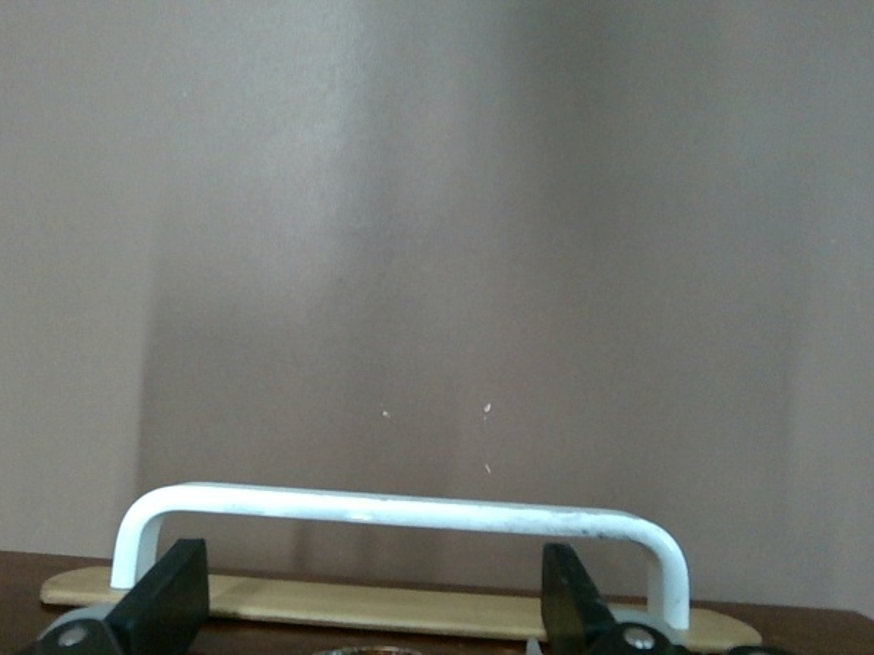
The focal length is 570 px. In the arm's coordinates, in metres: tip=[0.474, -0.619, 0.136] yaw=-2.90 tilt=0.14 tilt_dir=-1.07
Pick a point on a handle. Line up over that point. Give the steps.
Handle: at (390, 510)
Going straight down, the gripper lands at: (402, 484)
Error right in the image ≈ 0.005 m (measured in the arm's xy plane; from this camera angle, the point appears left of the landing spot)
Error up in the image ≈ 0.018 m (measured in the arm's xy plane; from this camera angle, the point appears below the landing spot)
Image right, in the arm's axes = (cos(yaw), sin(yaw)) = (cos(-2.90), sin(-2.90)) = (-0.971, -0.239)
Image up, in the arm's axes = (-sin(yaw), cos(yaw)) = (0.239, -0.971)
Move = error right * image right + error up * image up = 0.005 * (-0.971, -0.239) + 0.018 * (0.239, -0.971) = (-0.001, -0.019) m
Target = tip + move = (0.474, -0.619) + (-0.001, -0.019) = (0.473, -0.638) m
Length of the move = sqrt((-0.001)^2 + (-0.019)^2) = 0.019 m
Lined up before the move (within 0.02 m)? 0.019 < 0.02, so yes
